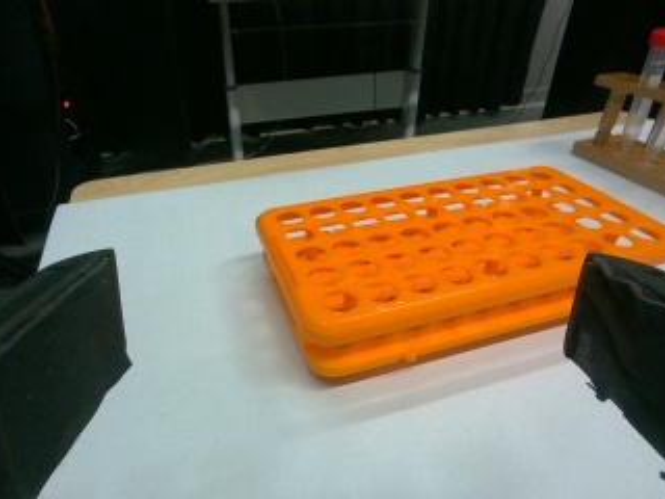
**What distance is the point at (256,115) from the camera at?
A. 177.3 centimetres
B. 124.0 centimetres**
A

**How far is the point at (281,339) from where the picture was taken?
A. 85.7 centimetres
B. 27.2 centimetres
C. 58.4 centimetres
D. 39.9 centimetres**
B

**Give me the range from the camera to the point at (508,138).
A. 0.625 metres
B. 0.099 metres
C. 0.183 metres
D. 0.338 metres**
A

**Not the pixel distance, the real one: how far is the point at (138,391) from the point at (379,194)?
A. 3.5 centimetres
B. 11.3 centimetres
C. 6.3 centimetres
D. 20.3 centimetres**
D

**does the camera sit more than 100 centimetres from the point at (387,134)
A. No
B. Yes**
B

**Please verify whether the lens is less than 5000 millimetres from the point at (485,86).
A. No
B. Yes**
B

